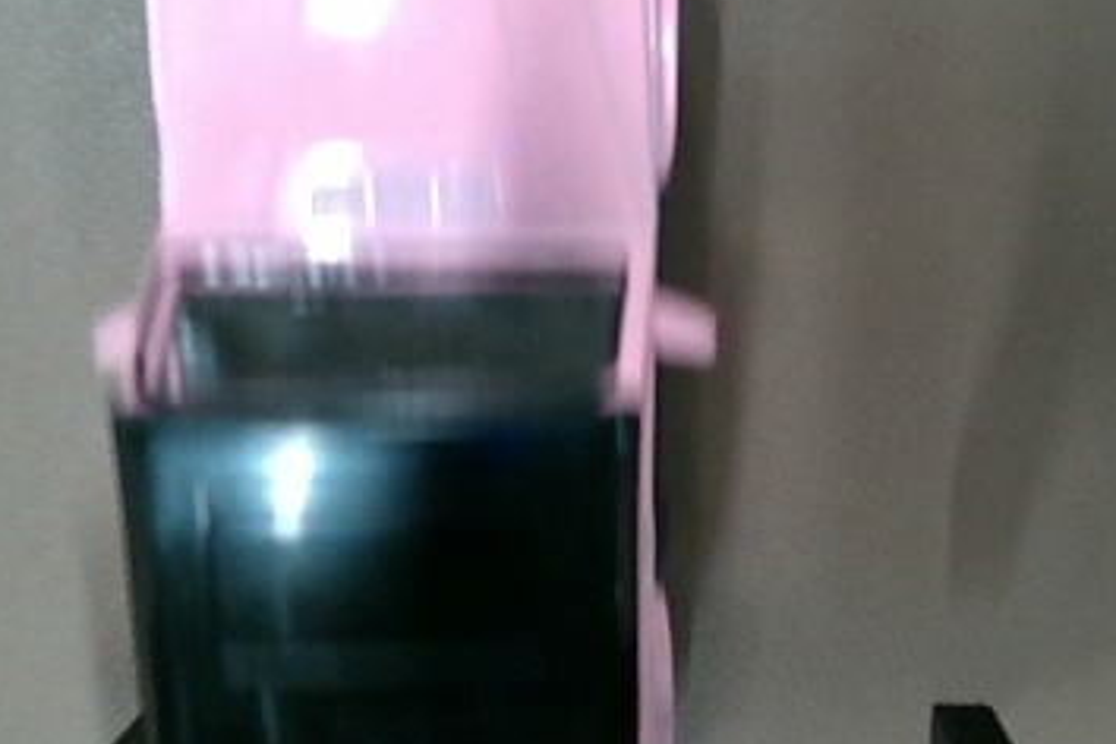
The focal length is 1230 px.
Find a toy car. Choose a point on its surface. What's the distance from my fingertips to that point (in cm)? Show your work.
Where the fingertips would meet: at (573, 727), depth ≈ 16.4 cm
Toy car: at (383, 354), depth ≈ 11.2 cm
Forward = object depth - fingertip depth = 11.2 - 16.4 = -5.2 cm
Right of the fingertips ≈ -1.4 cm
Down from the fingertips ≈ -5.4 cm
Straight-line distance = √(forward² + right² + down²) = √((-5.2)² + (-1.4)² + (-5.4)²) = 7.6 cm
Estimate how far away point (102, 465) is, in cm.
15.3
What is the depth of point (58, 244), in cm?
14.7
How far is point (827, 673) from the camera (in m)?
0.164
